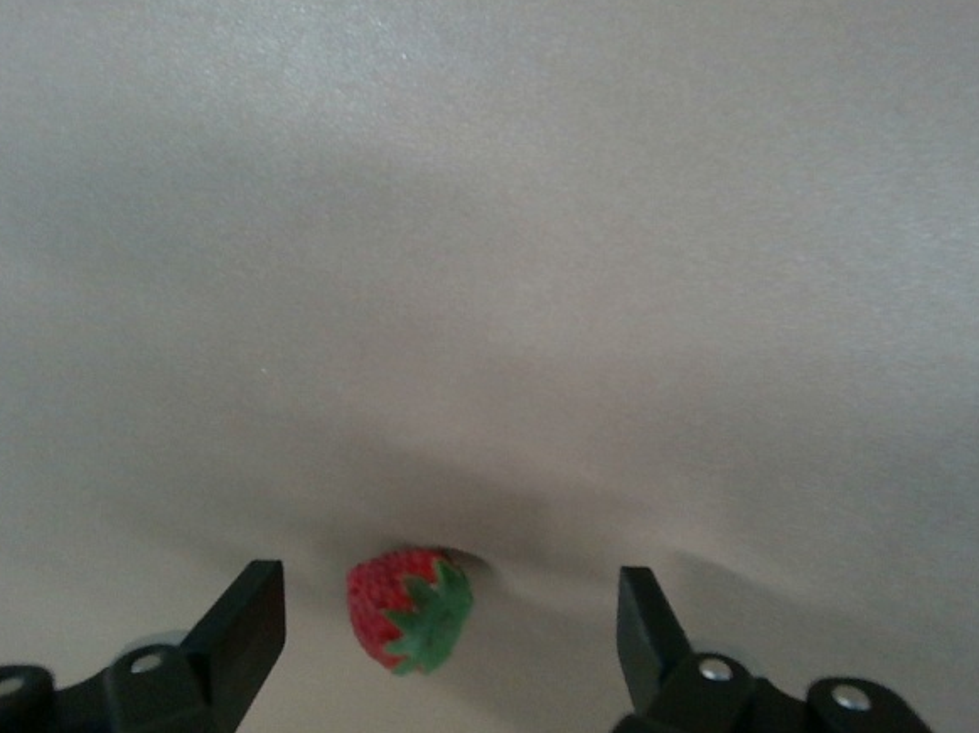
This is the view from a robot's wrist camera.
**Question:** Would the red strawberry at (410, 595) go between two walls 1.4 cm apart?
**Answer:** Nope.

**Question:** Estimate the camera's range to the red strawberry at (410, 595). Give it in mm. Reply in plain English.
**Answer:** The distance between the lens and the red strawberry at (410, 595) is 161 mm.

